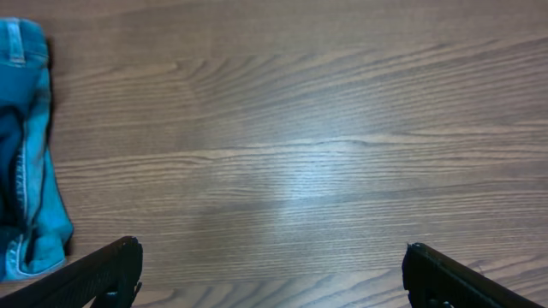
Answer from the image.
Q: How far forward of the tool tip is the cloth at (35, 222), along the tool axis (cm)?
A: 18 cm
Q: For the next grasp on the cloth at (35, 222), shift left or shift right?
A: Left
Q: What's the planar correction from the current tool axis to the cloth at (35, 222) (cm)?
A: Left 28 cm / down 14 cm
